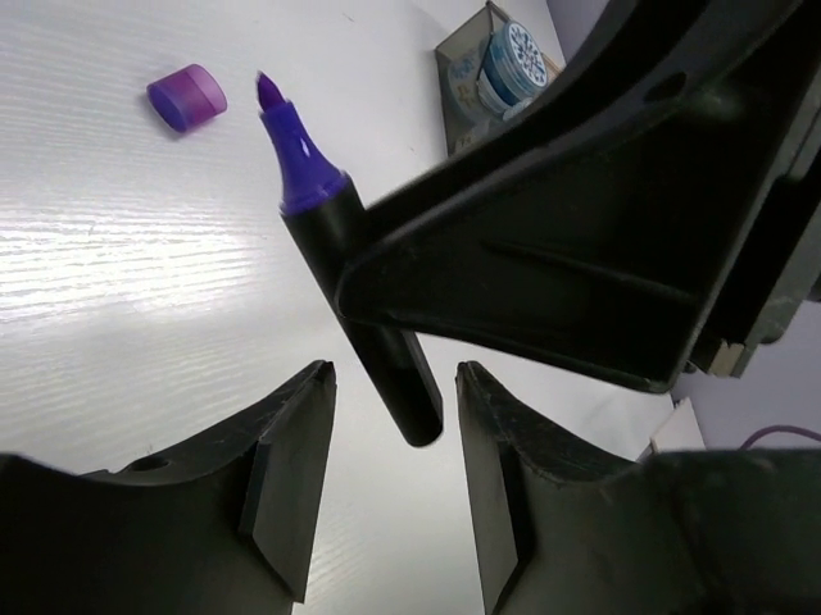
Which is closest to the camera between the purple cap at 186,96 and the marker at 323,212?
The marker
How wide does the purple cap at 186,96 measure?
About 0.033 m
